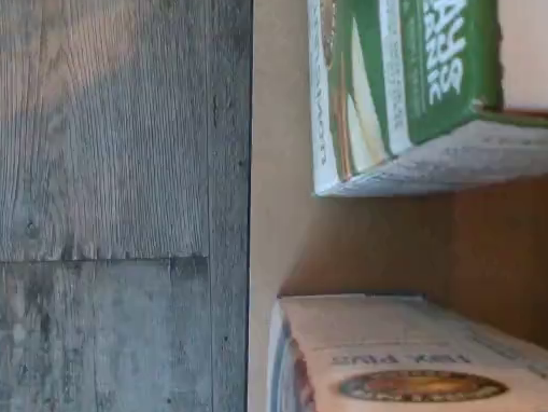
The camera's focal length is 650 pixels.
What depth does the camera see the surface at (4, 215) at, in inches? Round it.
15 in.

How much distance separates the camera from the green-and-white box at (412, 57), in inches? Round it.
5 in.

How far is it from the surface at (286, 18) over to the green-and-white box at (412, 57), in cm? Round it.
19 cm.

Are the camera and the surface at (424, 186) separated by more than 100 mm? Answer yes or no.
Yes.

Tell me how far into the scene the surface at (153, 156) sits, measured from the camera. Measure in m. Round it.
0.38 m.

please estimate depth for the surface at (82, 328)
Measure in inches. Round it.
15 in.

